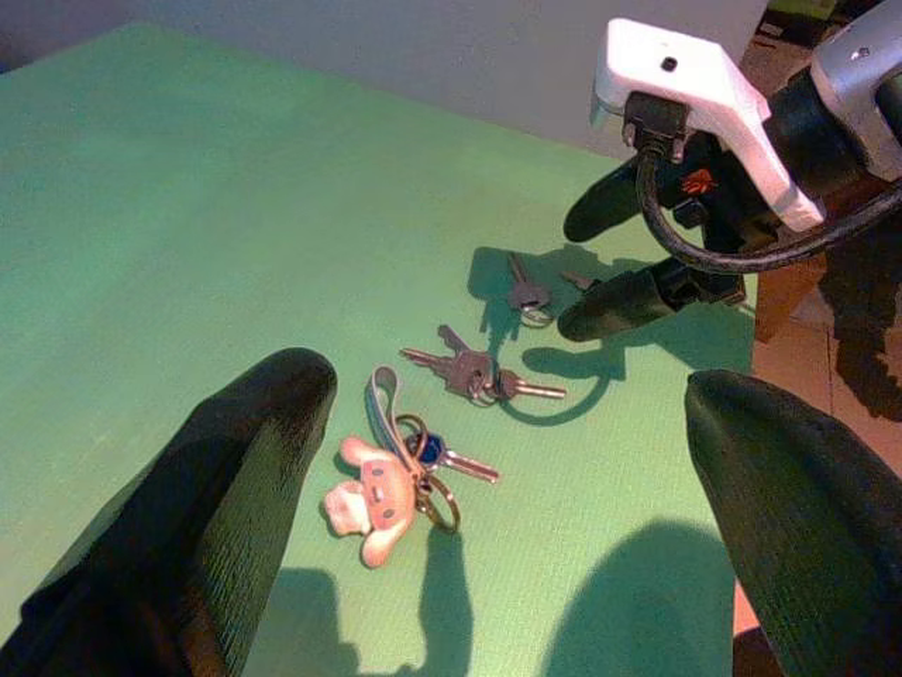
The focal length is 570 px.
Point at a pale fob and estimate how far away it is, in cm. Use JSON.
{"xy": [374, 507], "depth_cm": 23.4}
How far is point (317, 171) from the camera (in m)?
0.403
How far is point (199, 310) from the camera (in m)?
0.310
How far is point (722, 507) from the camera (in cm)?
9.0
